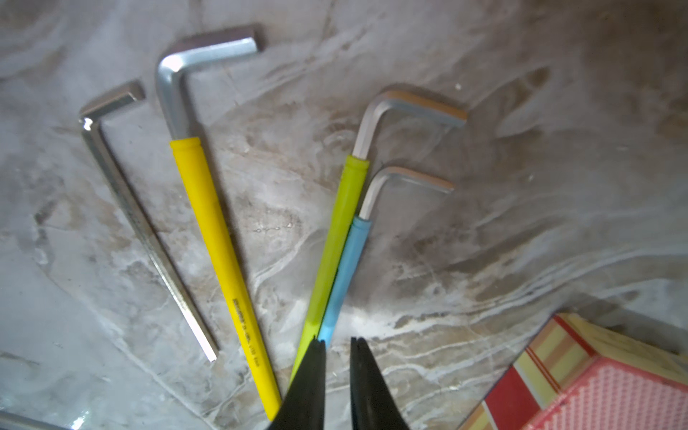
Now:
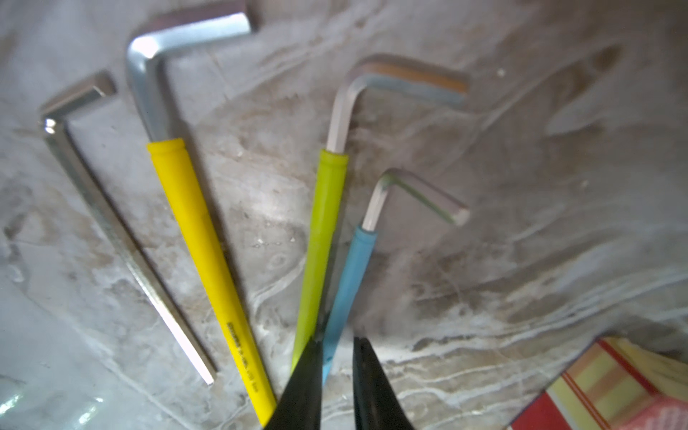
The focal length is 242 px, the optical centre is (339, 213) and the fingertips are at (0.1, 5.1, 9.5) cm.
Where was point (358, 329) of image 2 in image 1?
[347, 307]
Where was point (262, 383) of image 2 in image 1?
[262, 358]
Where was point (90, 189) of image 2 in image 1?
[117, 179]
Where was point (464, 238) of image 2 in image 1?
[434, 223]
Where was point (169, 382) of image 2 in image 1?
[174, 362]
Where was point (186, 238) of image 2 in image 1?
[200, 224]
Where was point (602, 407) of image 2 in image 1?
[555, 372]
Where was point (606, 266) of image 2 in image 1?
[554, 249]
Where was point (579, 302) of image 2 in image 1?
[535, 281]
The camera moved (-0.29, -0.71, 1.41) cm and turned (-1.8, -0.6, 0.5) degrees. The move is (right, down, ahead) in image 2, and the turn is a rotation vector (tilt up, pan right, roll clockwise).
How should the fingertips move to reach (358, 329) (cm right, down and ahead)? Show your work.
Same point in image 1: (347, 307)
Lens distortion: small
Without the rotation = (347, 307) rotated by (1.8, 0.6, -0.5) degrees = (350, 298)
Disparity in y = 298 - 329 = -31 px
Pixels from centre = 298 - 213 = 85 px
Depth = (focal length * move down - pixels from centre * move ahead) / disparity = (242 * (-0.71) - 85 * 1.41) / (-31) = (-171.82 - 119.85) / (-31) = -291.67 / (-31) = 9.4 cm
Right of the camera: about 0.7 cm
Down from the camera: about 4.2 cm
From the fingertips = (right, down, depth) - fingertips = (0.7, 4.2, 9.4) - (0.1, 5.1, 9.5) = (0.6, -0.9, -0.1) cm
Is that point where the fingertips would close? yes
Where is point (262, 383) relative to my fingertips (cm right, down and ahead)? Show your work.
Same point in image 1: (262, 358)
Lens distortion: small
Without the rotation = (262, 358) rotated by (1.8, 0.6, -0.5) degrees = (267, 348)
Disparity in y = 348 - 383 = -35 px
Pixels from centre = 348 - 213 = 135 px
Depth = (focal length * move down - pixels from centre * move ahead) / disparity = (242 * (-0.71) - 135 * 1.41) / (-35) = (-171.82 - 190.35) / (-35) = -362.17 / (-35) = 10.3 cm
Right of the camera: about -3.3 cm
Down from the camera: about 6.8 cm
From the fingertips = (right, down, depth) - fingertips = (-3.3, 6.8, 10.3) - (0.1, 5.1, 9.5) = (-3.4, 1.7, 0.8) cm
Is that point where the fingertips would close? no
